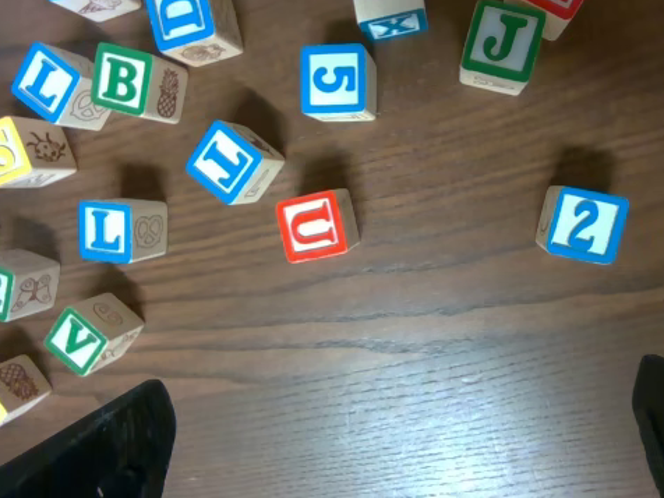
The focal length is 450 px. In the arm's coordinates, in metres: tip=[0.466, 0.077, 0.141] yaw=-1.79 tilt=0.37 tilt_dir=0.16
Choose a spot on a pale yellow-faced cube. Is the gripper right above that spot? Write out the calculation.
Pale yellow-faced cube: pixel (21, 148)
Spot straight below the gripper: (431, 288)
Error right in the picture ≈ -0.209 m
Error up in the picture ≈ 0.072 m
Picture right, in the arm's axes = (cos(yaw), sin(yaw)) = (cos(-1.79), sin(-1.79)) = (-0.217, -0.976)
Picture up, in the arm's axes = (-sin(yaw), cos(yaw)) = (0.976, -0.217)
Move = error right * picture right + error up * picture up = -0.209 * (-0.217, -0.976) + 0.072 * (0.976, -0.217) = (0.116, 0.188) m
New position = tip + move = (0.466, 0.077) + (0.116, 0.188) = (0.582, 0.265) m
Length of the move = sqrt(0.116^2 + 0.188^2) = 0.221 m
Lined up (within 0.02 m)? 0.221 >= 0.02, so no
